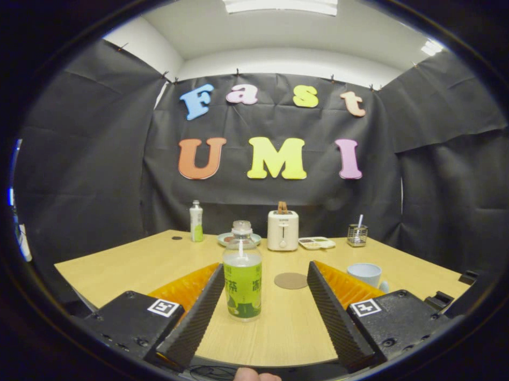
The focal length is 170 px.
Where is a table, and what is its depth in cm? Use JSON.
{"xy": [130, 262], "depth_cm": 36.3}
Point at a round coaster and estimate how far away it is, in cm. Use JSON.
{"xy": [291, 280], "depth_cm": 39.8}
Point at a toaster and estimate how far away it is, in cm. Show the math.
Location: (282, 229)
Edges: (267, 226), (298, 227)
Span in the image = √((298 − 267)² + (227 − 226)²) = 31 px
Physical span ≈ 12.5 cm
Distance = focal length × physical span ÷ span in the image = 170 × 12.5 ÷ 31 = 68.5 cm
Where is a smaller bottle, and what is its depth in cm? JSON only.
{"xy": [196, 221], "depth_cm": 72.0}
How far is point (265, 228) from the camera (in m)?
0.938
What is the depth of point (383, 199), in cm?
94.9
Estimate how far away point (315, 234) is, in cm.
94.3
